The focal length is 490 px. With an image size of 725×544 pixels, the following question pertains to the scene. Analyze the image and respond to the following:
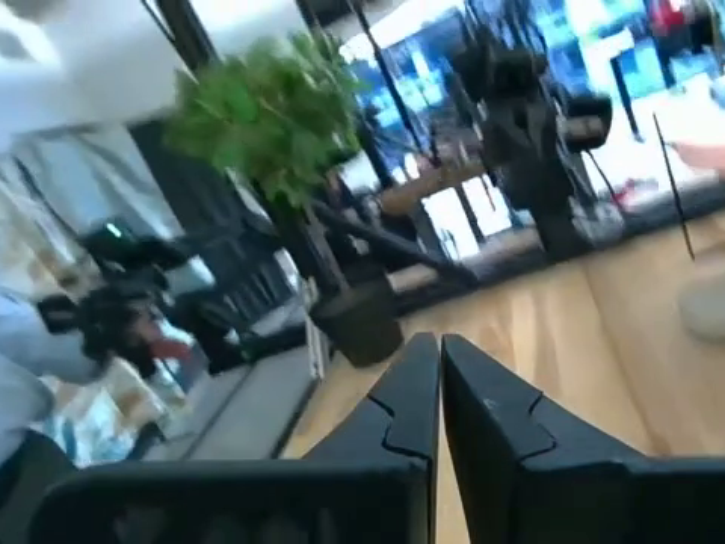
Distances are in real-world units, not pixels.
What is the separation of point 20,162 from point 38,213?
30.2cm

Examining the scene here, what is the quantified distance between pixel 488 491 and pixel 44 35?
428.1cm

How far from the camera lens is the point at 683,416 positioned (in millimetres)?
346

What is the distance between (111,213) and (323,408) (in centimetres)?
299.8

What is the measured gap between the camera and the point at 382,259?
2.467 feet

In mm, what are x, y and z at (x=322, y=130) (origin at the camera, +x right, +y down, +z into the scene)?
(-44, -160, 561)

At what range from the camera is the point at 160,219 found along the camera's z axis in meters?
3.507

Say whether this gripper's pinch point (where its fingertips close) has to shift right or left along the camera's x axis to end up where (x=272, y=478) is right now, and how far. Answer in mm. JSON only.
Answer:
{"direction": "left", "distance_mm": 26}

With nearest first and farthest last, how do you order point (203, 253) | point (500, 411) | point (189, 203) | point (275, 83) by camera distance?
point (500, 411) < point (275, 83) < point (203, 253) < point (189, 203)

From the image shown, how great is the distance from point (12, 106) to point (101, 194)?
641 mm

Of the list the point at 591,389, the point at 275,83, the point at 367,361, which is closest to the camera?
the point at 591,389

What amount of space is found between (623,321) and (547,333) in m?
0.080

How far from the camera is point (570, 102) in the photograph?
49.3 centimetres

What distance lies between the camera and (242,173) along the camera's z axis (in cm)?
57.1

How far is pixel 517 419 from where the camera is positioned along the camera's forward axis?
66mm

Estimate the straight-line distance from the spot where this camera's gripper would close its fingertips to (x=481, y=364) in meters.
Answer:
0.022

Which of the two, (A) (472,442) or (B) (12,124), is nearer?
(A) (472,442)

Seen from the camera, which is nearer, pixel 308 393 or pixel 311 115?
pixel 311 115

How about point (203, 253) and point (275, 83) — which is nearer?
point (275, 83)

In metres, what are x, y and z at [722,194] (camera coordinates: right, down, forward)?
(0.460, -0.100, 0.586)

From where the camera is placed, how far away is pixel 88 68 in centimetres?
339.5

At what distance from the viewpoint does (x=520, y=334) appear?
1.822 feet

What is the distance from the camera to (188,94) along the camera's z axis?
54.6 cm

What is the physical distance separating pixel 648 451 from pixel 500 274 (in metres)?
0.380

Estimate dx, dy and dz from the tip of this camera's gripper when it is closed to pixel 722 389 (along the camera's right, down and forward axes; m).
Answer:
(0.255, 0.071, 0.241)

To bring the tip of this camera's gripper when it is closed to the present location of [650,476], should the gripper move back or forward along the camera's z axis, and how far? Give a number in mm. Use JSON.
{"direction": "back", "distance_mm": 73}

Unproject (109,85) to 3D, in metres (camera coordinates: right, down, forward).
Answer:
(-1.685, -1.249, 3.412)
